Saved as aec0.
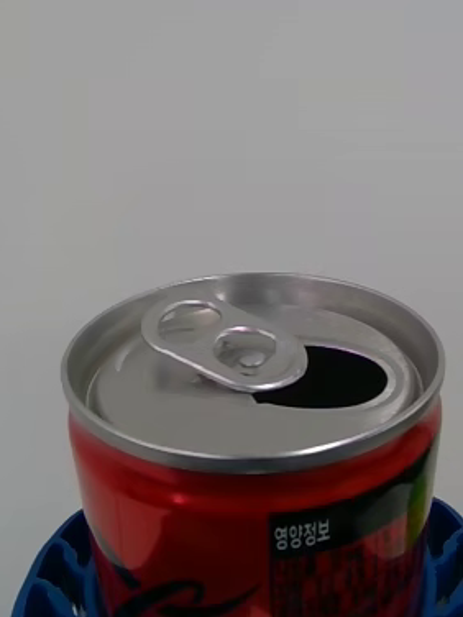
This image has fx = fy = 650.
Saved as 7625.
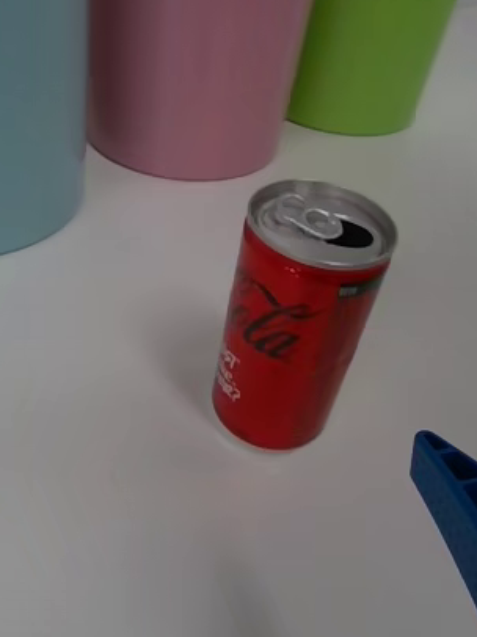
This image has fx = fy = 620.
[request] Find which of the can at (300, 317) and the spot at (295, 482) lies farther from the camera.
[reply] That would be the spot at (295, 482).
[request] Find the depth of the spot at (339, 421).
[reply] Close to 28.4 centimetres.
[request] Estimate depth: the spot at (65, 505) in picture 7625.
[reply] 23.2 centimetres.
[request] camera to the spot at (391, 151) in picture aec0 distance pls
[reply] 32.5 centimetres or so.
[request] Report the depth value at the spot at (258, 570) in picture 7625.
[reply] 22.6 centimetres or so.
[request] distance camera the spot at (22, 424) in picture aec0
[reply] Around 32.1 centimetres.
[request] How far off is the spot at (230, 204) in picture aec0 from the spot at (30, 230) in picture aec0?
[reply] Around 9.6 centimetres.
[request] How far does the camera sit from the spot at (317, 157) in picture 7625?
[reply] Close to 48.6 centimetres.
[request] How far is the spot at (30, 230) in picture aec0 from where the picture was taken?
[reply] Looks like 30.9 centimetres.
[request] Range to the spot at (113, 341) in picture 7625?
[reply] Looks like 30.2 centimetres.
